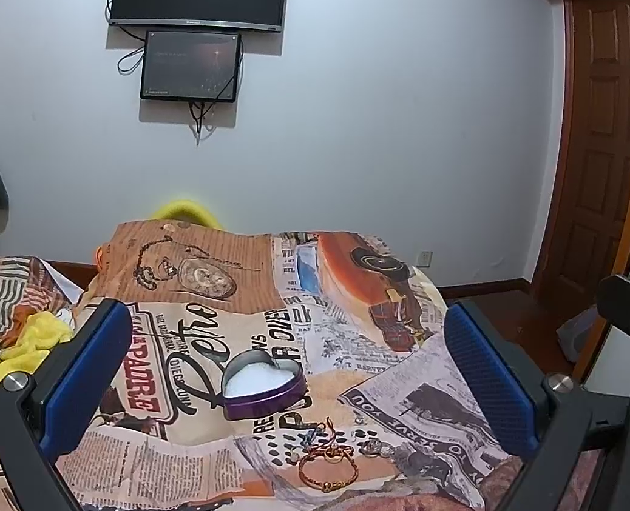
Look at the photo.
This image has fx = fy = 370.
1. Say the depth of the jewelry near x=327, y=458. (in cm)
33.6 cm
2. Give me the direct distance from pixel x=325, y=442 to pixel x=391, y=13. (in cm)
173.3 cm
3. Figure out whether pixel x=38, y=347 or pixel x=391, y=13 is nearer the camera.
Pixel x=38, y=347
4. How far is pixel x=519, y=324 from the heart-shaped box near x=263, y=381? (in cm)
185.0 cm
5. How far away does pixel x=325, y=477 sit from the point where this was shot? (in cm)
30.6 cm
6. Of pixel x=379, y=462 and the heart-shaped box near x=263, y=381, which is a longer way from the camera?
The heart-shaped box near x=263, y=381
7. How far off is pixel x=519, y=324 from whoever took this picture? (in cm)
183.1 cm
